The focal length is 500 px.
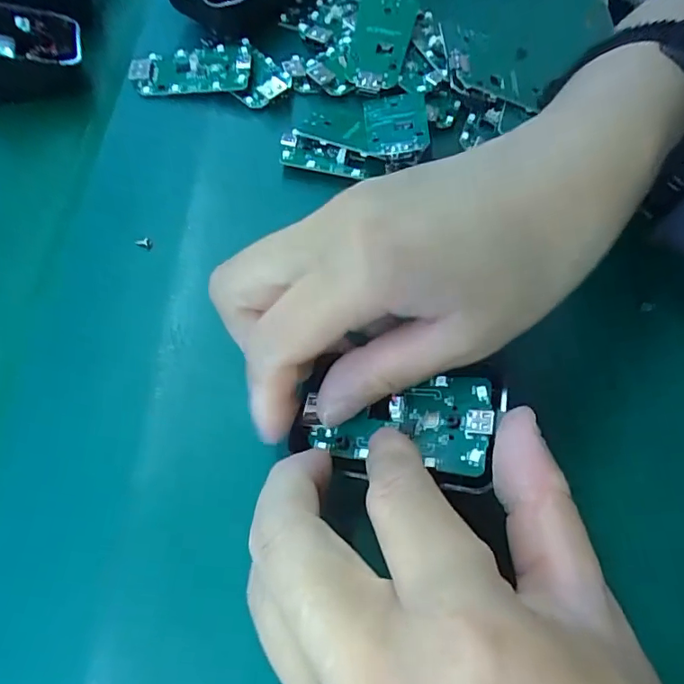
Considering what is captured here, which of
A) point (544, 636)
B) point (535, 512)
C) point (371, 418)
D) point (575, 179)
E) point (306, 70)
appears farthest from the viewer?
point (306, 70)

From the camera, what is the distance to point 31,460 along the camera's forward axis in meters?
0.346

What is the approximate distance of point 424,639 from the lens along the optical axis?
90 millimetres

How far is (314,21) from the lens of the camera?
30.3 centimetres

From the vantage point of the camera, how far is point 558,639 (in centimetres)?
9.2

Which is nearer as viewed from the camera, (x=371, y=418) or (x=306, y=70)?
(x=371, y=418)

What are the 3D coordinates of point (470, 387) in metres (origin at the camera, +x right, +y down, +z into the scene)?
(0.042, 0.015, 0.162)

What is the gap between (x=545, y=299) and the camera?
0.146m

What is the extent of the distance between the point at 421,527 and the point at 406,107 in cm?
22.1

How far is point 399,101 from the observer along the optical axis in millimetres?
265

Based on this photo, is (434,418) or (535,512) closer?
(535,512)

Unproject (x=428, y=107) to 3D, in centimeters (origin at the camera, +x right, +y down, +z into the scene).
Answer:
(4.6, -12.5, 26.7)

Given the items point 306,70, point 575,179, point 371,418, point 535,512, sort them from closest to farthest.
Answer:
point 535,512 < point 575,179 < point 371,418 < point 306,70

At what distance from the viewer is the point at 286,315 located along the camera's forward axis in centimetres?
13.8

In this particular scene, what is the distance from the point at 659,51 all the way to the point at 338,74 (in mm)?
153

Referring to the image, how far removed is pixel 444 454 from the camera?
155 millimetres

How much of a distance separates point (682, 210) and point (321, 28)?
0.215 metres

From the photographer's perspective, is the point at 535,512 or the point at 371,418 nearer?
the point at 535,512

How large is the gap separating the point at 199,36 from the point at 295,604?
0.302 metres

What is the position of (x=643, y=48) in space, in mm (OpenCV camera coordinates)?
(114, -111, 188)

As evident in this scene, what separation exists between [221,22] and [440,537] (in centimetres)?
28.6

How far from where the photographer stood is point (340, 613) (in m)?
0.099
